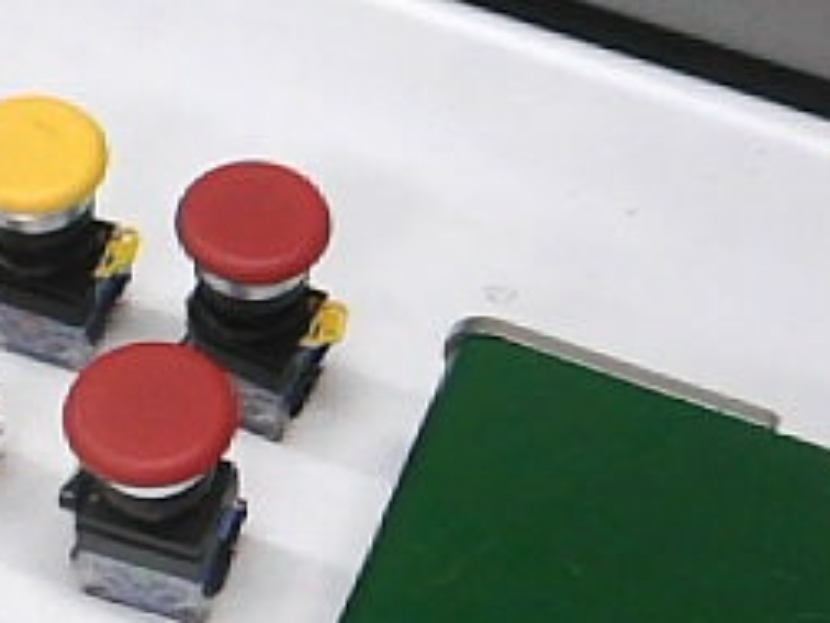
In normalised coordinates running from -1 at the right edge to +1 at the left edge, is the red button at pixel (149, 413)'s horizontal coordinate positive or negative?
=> positive
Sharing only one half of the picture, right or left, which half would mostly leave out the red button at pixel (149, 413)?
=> right
